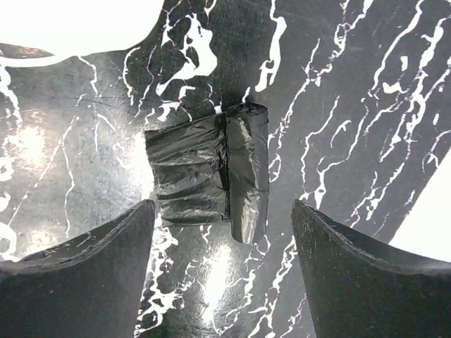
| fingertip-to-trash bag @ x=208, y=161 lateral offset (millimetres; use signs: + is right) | -14 |
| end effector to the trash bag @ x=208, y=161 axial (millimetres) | 76 |
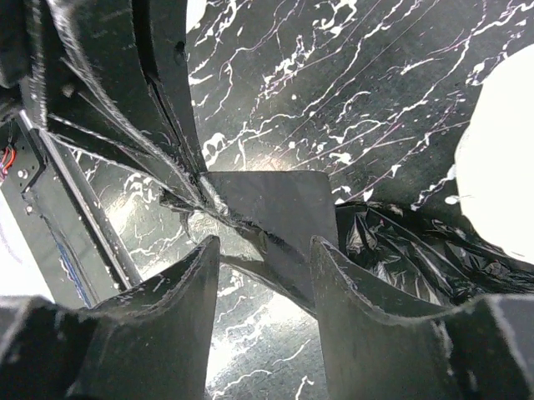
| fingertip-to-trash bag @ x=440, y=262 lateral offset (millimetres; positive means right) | +145 |
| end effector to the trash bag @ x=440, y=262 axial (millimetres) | 56 |
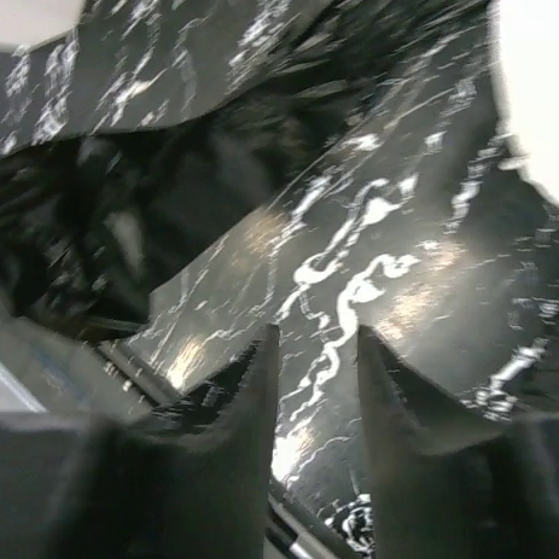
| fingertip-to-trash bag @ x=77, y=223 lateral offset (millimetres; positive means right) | -117 |
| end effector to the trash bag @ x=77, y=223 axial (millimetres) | 84 |
